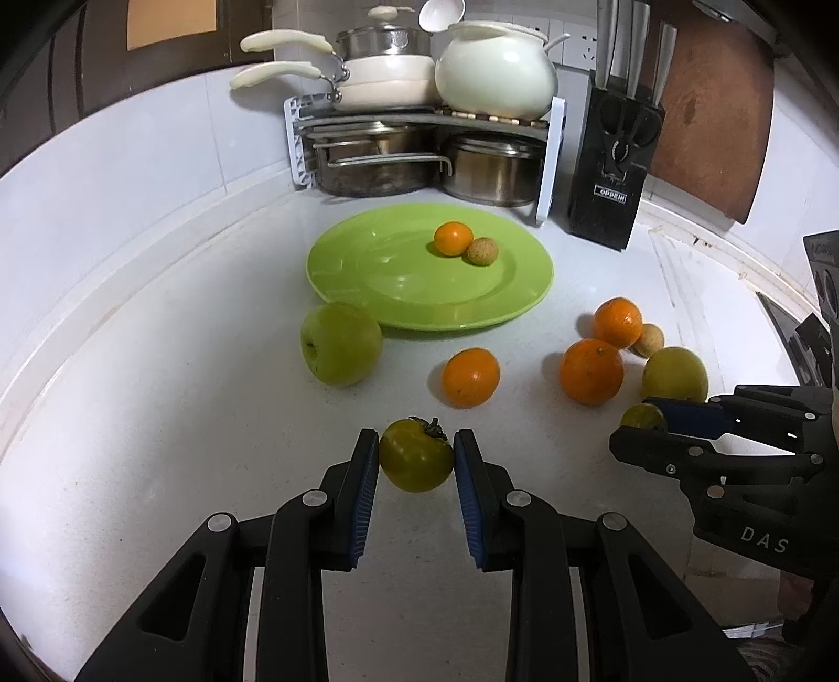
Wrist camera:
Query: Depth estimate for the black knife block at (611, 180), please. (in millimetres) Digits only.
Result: 292
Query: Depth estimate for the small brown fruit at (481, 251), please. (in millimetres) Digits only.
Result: 272
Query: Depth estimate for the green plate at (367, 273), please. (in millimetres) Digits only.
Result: 274
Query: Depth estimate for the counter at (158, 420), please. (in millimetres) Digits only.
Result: 173
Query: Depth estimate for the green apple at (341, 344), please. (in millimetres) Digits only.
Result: 170
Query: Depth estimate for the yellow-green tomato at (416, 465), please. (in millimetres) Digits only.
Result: 111
